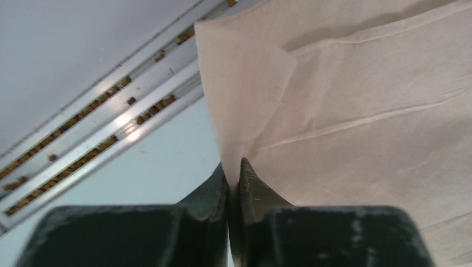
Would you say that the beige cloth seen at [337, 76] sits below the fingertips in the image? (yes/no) no
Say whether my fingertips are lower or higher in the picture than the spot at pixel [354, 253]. higher
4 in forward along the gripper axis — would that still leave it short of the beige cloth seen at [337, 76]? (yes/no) no
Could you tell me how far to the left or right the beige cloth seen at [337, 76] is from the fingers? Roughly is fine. right: 0.08 m
